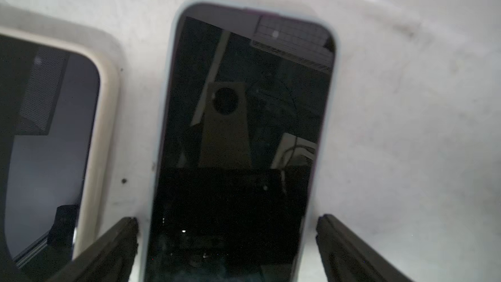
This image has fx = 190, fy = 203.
Does the phone at <252, 60> lie on the left-hand or right-hand side of the gripper? With the gripper as reference, the phone at <252, 60> sits to the right.
How far in front of the end effector tip, along its axis, is the phone at <252, 60>, in centimeters? Looking down the gripper's axis, the fingertips are behind the phone at <252, 60> by 2.7 cm.
